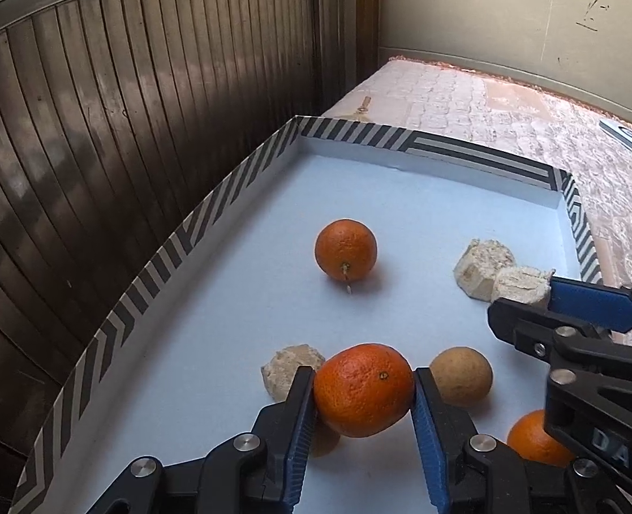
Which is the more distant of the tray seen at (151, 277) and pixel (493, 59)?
pixel (493, 59)
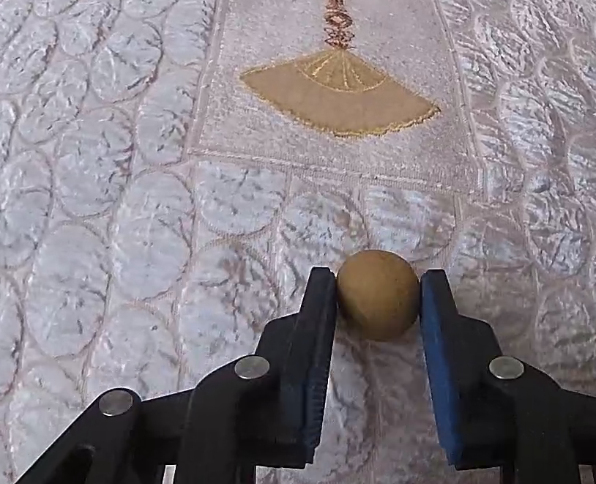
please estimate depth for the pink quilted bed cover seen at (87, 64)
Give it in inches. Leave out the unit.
6.5
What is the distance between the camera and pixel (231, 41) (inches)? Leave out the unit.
6.8
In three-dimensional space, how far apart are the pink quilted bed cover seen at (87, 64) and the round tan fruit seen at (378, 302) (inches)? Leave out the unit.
5.9
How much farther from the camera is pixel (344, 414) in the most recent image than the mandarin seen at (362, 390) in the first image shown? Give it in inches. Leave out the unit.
1.1
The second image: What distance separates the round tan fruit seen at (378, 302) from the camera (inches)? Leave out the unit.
4.5
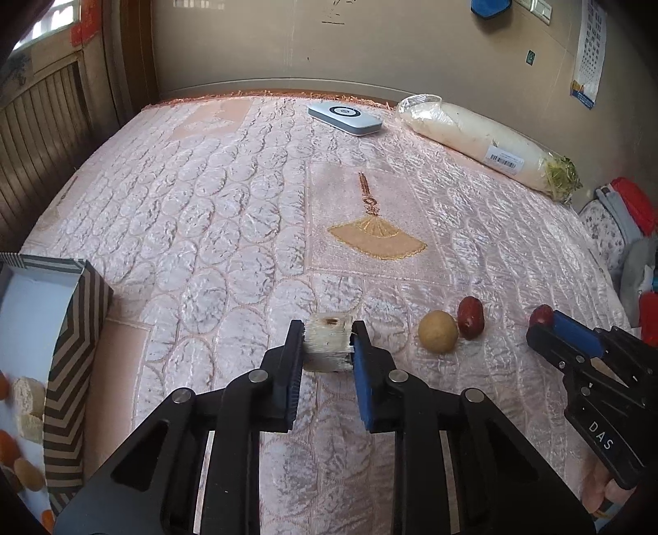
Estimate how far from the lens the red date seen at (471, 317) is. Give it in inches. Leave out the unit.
5.4
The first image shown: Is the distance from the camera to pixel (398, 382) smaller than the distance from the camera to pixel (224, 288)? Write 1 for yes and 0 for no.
1
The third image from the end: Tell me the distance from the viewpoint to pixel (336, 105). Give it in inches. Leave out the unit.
15.2
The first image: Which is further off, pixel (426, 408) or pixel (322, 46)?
pixel (322, 46)
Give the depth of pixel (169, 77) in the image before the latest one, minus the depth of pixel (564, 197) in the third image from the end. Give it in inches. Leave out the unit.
-1.8
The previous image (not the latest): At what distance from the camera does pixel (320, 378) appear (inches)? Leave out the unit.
3.5
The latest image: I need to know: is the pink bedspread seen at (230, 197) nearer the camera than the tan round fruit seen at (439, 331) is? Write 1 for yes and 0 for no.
0
